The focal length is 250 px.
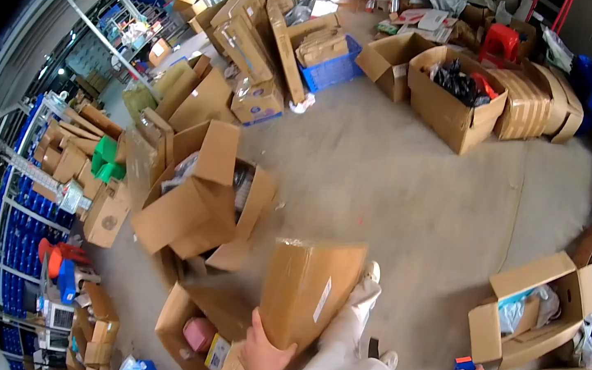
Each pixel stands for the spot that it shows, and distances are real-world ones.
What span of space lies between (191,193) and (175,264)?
81.2 cm

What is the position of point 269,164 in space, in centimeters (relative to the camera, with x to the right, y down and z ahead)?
(-20.4, -16.0, 192.7)

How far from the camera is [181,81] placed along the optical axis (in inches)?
78.26

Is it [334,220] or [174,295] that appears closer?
[174,295]

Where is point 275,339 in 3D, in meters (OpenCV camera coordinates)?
(-0.053, 0.313, 0.447)

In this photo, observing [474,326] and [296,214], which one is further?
[296,214]

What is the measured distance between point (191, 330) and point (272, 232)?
79.3 cm

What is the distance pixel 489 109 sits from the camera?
1.007m

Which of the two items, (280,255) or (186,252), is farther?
(186,252)

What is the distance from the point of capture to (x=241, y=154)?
2126mm

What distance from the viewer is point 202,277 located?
1388 mm

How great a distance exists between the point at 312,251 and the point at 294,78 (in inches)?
62.76

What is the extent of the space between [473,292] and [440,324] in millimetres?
255

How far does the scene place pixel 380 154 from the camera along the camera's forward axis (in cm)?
159.2

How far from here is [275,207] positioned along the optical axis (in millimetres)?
1705

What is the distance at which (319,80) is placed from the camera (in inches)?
75.56

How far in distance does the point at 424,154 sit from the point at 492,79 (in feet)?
2.187

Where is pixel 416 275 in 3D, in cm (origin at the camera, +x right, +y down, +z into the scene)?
(62.2, 47.0, 114.9)

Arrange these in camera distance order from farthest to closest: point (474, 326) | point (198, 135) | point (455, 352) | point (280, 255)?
1. point (198, 135)
2. point (455, 352)
3. point (474, 326)
4. point (280, 255)

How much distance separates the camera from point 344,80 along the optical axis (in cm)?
193.7

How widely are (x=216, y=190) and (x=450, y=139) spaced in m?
1.338

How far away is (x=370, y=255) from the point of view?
1292mm

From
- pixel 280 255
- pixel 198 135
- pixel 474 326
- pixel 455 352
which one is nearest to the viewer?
pixel 280 255
